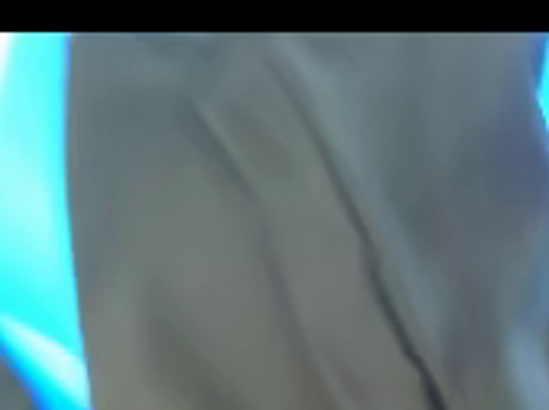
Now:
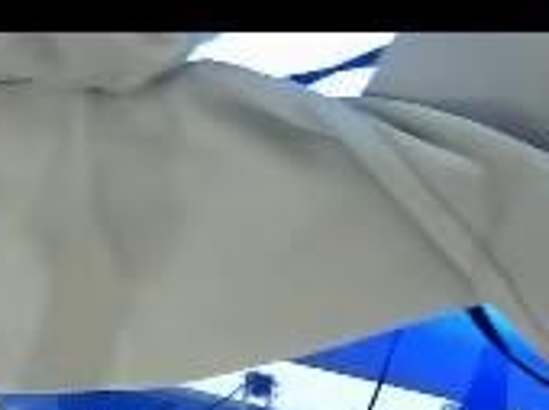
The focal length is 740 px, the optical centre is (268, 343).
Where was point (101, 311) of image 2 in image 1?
out of view
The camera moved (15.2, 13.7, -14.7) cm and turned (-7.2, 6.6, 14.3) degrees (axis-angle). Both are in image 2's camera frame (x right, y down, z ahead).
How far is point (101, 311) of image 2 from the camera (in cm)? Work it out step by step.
In image 1: out of view, so can't triangulate
Depth by eye ≈ 39.2 cm
